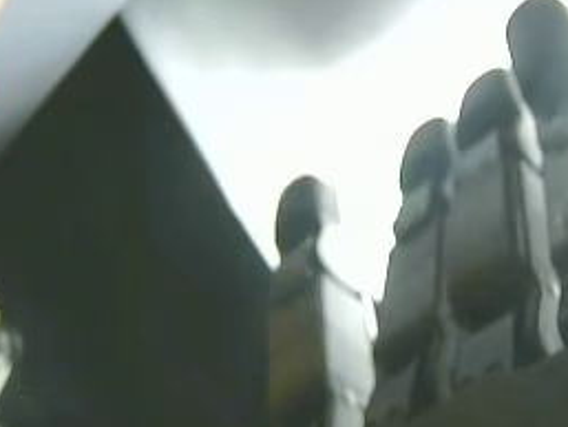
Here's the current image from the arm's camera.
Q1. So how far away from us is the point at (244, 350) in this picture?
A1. 75.3 centimetres

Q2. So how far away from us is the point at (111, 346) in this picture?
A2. 82.6 centimetres

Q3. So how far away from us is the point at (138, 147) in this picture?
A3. 72.7 centimetres

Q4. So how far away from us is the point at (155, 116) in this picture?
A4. 69.3 centimetres

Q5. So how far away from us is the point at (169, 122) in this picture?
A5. 68.7 centimetres

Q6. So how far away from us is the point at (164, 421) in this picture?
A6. 81.6 centimetres

